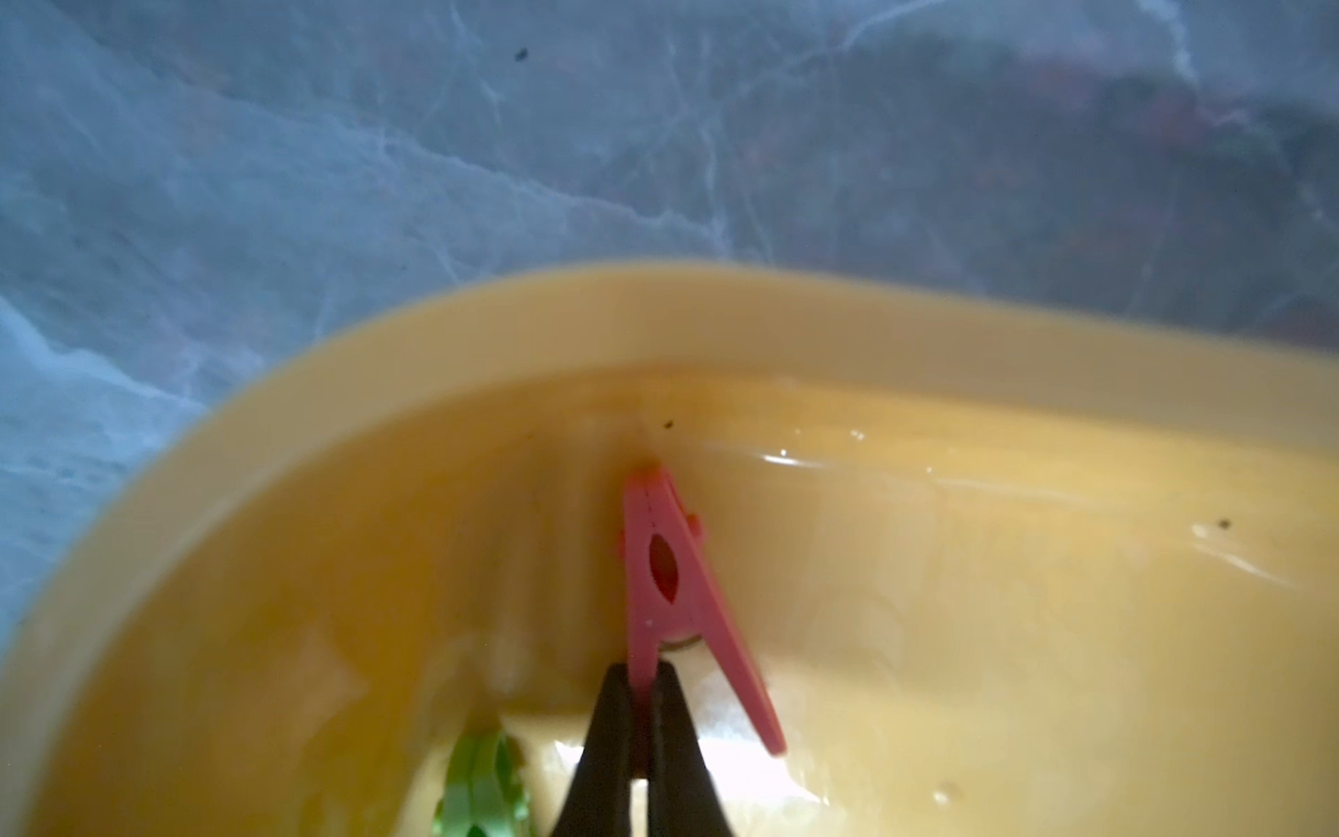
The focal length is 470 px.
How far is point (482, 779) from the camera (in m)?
0.093
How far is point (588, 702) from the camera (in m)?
0.097
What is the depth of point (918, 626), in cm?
9.7
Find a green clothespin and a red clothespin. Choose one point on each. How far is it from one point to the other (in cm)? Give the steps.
Green clothespin: pixel (485, 800), depth ≈ 9.3 cm
Red clothespin: pixel (676, 602), depth ≈ 9.1 cm
Offset across the image ≈ 5.3 cm
Depth offset = 9.3 − 9.1 = 0.2 cm
Total distance = √(offset across the image² + depth offset²) = √(5.3² + 0.2²) = 5.3 cm
